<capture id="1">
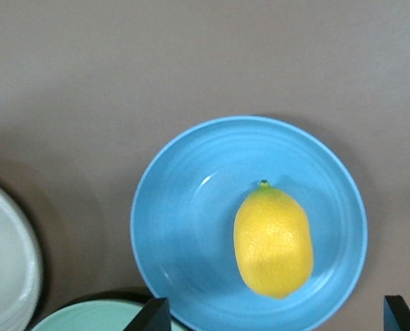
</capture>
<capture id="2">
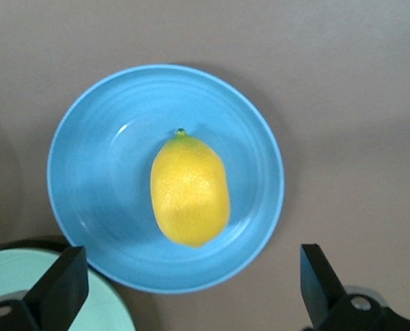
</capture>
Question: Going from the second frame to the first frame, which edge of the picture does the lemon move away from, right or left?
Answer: left

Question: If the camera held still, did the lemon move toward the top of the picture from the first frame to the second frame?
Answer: yes

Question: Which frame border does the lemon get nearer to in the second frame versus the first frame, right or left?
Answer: left

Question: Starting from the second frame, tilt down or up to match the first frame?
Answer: up

